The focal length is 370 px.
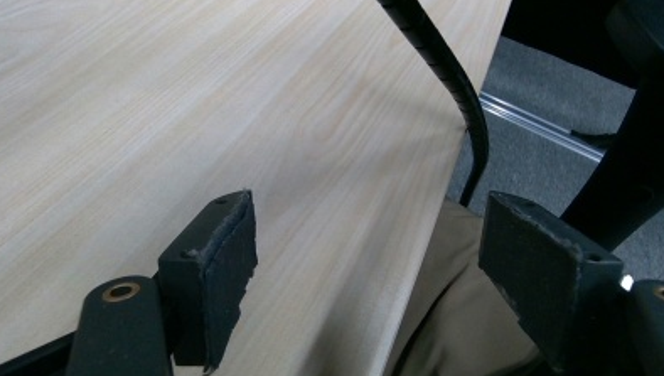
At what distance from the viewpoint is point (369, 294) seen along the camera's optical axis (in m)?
0.152

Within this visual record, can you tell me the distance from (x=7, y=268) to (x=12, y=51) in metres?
0.126

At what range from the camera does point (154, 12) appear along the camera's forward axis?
22.9 centimetres

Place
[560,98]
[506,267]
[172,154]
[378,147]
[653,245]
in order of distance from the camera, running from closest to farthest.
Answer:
[506,267] → [172,154] → [378,147] → [653,245] → [560,98]

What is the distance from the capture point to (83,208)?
15.3cm

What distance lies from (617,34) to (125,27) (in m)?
0.332

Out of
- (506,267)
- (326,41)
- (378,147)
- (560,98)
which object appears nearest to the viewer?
(506,267)

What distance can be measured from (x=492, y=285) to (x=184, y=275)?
0.214 m

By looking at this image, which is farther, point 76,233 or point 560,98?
point 560,98

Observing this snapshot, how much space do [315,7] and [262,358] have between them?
23.0 cm

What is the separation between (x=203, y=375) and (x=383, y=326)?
6.9 centimetres

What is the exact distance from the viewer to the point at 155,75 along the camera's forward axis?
7.91 inches

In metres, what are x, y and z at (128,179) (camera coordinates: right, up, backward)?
(-0.090, 0.004, -0.164)

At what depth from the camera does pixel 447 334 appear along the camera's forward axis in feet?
0.730

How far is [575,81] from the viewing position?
1.390 metres

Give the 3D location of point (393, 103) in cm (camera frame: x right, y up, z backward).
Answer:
(3.7, 5.0, -21.9)

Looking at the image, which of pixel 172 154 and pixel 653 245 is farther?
pixel 653 245

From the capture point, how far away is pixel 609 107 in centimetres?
133.6

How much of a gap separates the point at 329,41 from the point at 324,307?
0.570ft

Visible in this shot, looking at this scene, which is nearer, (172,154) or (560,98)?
(172,154)

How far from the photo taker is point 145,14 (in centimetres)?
22.7

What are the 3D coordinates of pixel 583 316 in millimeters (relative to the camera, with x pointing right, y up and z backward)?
(48, -24, -68)

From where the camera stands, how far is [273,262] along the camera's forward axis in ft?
0.503
